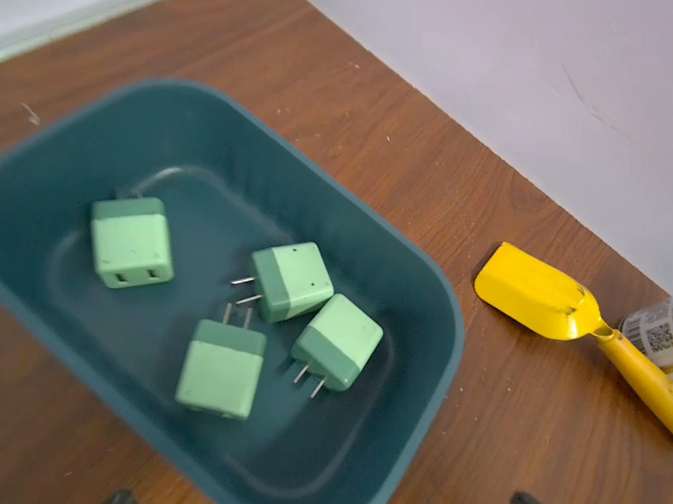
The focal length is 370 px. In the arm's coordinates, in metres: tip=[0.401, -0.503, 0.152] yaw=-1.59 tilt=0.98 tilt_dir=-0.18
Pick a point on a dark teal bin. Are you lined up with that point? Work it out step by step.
Dark teal bin: at (14, 196)
Going straight down, the gripper lands at: (262, 501)
Offset right in the picture ≈ -0.143 m
Offset up in the picture ≈ 0.130 m
Picture right, in the arm's axes = (cos(yaw), sin(yaw)) = (cos(-1.59), sin(-1.59)) = (-0.019, -1.000)
Picture up, in the arm's axes = (-sin(yaw), cos(yaw)) = (1.000, -0.019)
Move = offset right × picture right + offset up × picture up = -0.143 × (-0.019, -1.000) + 0.130 × (1.000, -0.019) = (0.133, 0.141) m
Goal = tip + move = (0.401, -0.503) + (0.133, 0.141) = (0.534, -0.362) m
Distance to move = √(0.133² + 0.141²) = 0.194 m
Lined up (within 0.02 m)? 0.194 ≥ 0.02, so no
